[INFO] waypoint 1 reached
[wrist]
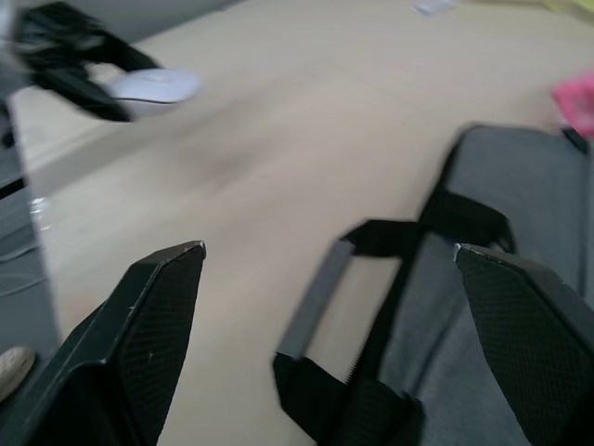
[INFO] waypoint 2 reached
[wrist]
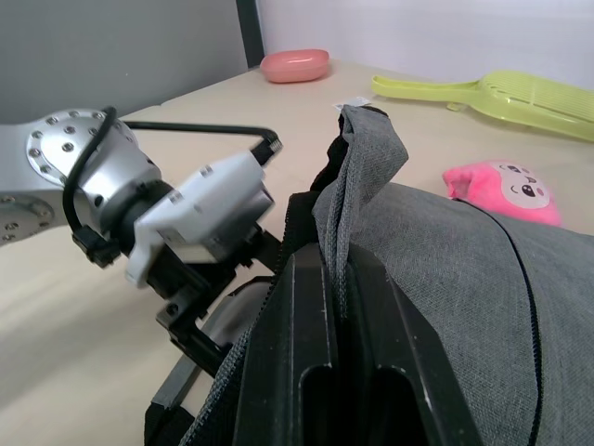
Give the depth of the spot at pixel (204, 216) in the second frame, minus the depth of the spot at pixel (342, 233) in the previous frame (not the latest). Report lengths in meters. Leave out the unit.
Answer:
-0.13
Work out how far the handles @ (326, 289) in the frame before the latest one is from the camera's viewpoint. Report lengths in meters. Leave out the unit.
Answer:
0.25
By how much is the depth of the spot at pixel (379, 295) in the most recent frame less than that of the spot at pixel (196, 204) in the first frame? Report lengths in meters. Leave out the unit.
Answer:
0.27
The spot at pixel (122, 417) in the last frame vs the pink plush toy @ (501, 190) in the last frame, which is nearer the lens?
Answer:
spot at pixel (122, 417) in the last frame
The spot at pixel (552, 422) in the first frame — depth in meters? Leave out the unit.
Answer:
0.06
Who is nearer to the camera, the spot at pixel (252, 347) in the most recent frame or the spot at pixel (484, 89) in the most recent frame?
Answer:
spot at pixel (252, 347) in the most recent frame
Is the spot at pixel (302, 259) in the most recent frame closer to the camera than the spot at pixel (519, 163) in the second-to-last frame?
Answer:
yes
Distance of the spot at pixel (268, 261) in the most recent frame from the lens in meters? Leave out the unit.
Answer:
0.22
